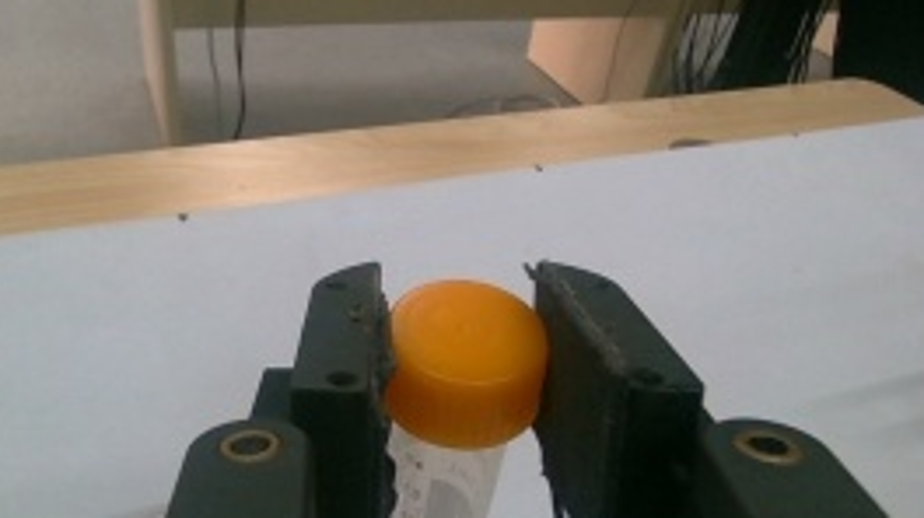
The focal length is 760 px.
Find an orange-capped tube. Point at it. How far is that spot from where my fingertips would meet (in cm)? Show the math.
Where the fingertips would meet: at (448, 331), depth ~ 11.2 cm
Orange-capped tube: at (463, 365), depth ~ 9.4 cm
Forward = object depth - fingertip depth = 9.4 - 11.2 = -1.8 cm
Right of the fingertips ~ 0.0 cm
Down from the fingertips ~ 0.4 cm
Distance = sqrt(forward**2 + right**2 + down**2) = sqrt((-1.8)**2 + 0.0**2 + 0.4**2) = 1.8 cm
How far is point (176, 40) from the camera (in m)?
1.57
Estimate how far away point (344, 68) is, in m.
2.15
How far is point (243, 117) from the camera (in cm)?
183.5
